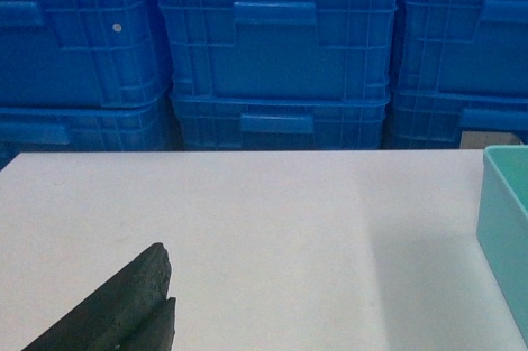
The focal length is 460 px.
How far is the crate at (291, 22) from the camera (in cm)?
59.4
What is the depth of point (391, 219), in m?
0.498
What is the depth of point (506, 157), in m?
0.438
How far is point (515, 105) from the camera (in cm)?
66.1
